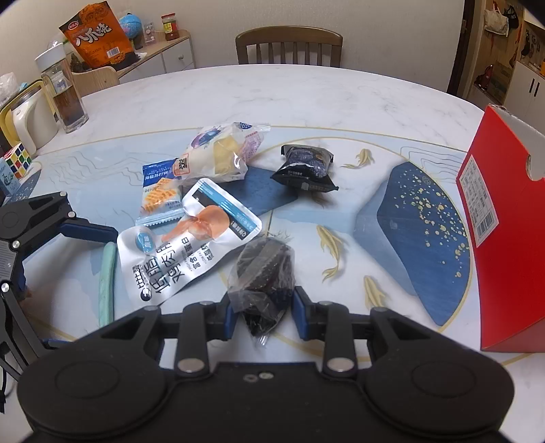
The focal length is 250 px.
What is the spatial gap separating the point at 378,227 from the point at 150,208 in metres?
0.20

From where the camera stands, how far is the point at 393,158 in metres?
0.27

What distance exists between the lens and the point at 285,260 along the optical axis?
0.453 feet

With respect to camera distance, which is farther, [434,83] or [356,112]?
[434,83]

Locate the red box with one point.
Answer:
(501,239)

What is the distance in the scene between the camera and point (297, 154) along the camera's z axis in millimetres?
215

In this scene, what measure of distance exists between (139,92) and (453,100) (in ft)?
2.37

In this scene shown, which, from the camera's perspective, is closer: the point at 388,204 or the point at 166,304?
the point at 166,304

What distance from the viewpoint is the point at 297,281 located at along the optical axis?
0.18 m

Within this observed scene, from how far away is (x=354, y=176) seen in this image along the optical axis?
0.808 feet

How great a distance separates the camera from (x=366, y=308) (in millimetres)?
165

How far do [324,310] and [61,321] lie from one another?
219mm

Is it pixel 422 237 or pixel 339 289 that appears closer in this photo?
pixel 339 289

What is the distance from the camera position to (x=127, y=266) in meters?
0.18

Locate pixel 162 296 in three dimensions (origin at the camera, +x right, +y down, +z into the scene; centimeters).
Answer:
(-7.8, 4.7, 17.3)

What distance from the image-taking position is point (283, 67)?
0.47 m

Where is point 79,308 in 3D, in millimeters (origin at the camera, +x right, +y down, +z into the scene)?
(-163, 65, 167)

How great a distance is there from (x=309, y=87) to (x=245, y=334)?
413 millimetres
